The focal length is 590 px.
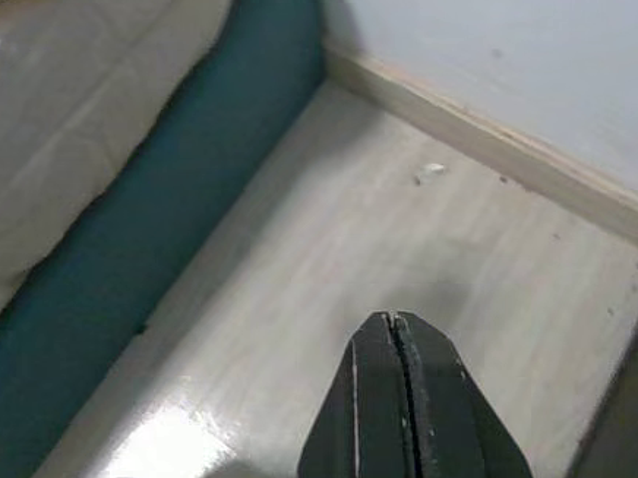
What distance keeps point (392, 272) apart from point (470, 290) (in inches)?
3.77

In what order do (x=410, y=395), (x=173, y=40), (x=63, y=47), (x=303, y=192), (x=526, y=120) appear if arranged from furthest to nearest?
(x=303, y=192), (x=526, y=120), (x=173, y=40), (x=63, y=47), (x=410, y=395)

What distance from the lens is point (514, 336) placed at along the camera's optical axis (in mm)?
686

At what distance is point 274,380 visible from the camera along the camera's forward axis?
0.70m

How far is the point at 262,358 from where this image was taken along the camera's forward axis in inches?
27.97

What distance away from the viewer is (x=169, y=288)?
74.6 centimetres

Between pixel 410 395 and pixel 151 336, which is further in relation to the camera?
pixel 151 336

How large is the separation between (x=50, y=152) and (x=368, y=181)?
0.41m

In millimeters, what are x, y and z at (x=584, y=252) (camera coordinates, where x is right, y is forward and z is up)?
(322, 706, -16)

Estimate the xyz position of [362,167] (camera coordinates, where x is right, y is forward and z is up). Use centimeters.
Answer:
(5.8, 78.2, 9.3)

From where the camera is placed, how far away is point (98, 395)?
719 mm

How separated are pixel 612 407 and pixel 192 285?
49.2cm

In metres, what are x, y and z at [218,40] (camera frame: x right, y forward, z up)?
(-0.095, 0.586, 0.191)

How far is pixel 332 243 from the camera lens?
75.3cm

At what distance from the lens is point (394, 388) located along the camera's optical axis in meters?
0.08

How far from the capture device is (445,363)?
0.09 m

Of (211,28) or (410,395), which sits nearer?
(410,395)

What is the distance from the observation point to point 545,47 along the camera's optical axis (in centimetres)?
53.4

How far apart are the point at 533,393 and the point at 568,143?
0.923ft

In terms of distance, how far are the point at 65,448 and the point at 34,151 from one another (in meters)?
0.40

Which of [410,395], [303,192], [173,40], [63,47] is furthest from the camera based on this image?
[303,192]

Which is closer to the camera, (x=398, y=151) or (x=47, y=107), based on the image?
(x=47, y=107)

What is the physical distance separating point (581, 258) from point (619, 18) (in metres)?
0.33
